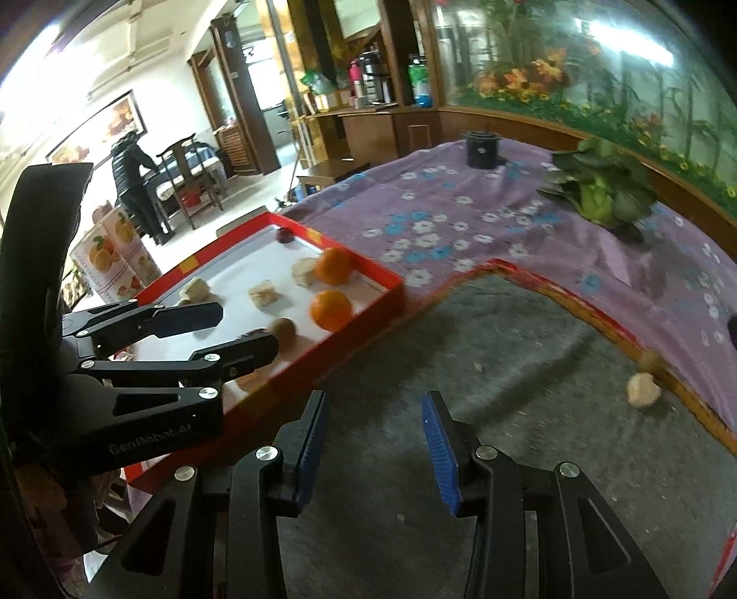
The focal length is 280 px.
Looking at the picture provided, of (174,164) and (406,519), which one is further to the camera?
(174,164)

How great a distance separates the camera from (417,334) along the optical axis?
0.208m

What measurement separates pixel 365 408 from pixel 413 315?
8.3 cm

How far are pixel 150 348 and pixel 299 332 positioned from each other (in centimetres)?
18.8

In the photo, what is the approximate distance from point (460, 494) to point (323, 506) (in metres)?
0.107

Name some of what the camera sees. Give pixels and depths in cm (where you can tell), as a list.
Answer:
- small brown round fruit [648,360]
- grey felt mat [484,369]: 18.0 cm

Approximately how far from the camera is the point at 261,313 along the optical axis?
0.816 ft

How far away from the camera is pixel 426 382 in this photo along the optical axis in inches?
7.20

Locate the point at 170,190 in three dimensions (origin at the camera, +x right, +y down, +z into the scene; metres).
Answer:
(-2.062, -1.417, 2.126)

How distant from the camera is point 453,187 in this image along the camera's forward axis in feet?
1.219

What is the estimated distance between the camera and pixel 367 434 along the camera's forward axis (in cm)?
16.5

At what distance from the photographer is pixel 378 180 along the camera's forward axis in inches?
16.43

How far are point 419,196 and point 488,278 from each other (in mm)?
198

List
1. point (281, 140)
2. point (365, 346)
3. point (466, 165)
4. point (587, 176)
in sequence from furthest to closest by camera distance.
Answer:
point (281, 140) > point (466, 165) > point (587, 176) > point (365, 346)

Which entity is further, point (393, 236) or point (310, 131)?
point (310, 131)

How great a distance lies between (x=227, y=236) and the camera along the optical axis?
1.102ft

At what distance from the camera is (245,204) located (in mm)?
2512

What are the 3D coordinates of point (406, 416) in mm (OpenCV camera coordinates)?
(21, 55, 169)
